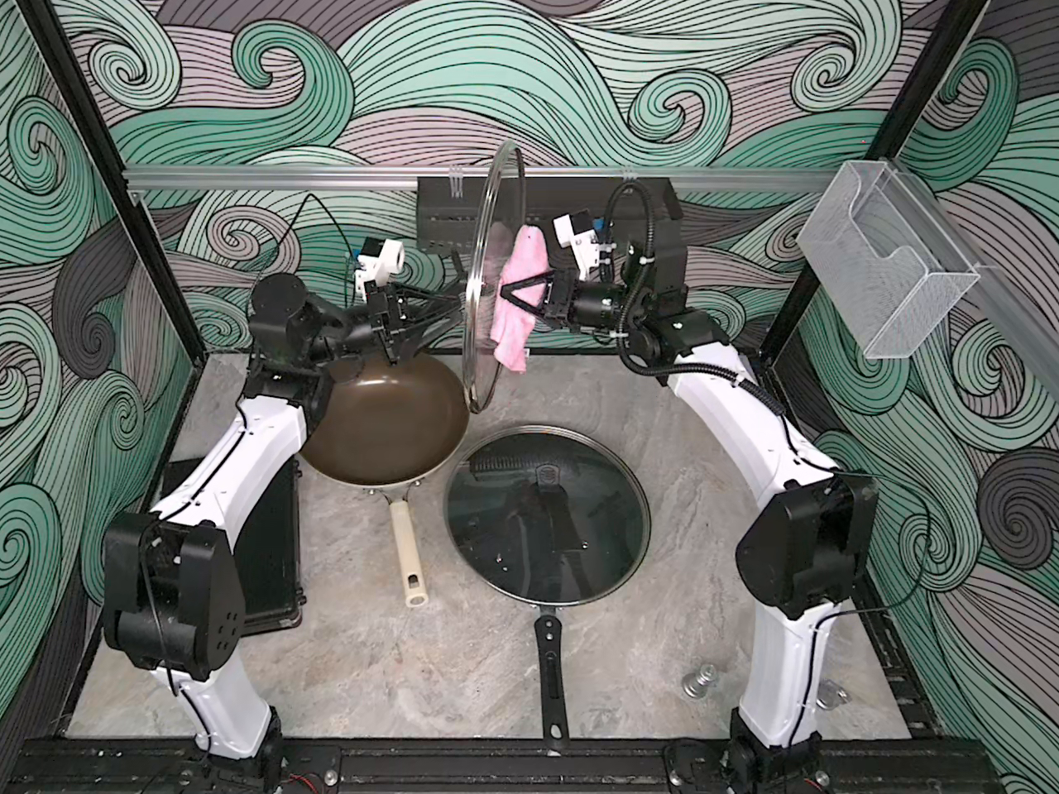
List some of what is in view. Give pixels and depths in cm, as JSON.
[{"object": "large glass pot lid", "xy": [537, 513], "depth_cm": 88.3}, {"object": "black base rail", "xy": [813, 772], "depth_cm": 68.6}, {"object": "small metal knob", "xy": [695, 685], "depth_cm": 80.7}]
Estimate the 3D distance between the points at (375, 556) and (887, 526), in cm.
81.1
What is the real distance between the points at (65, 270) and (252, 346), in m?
0.43
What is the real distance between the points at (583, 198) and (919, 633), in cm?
82.4
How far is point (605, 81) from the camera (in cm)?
87.6
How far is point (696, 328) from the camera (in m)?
0.65
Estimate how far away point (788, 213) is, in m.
1.04
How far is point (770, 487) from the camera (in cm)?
53.3
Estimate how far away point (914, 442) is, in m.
0.90
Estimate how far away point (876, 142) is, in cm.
92.5
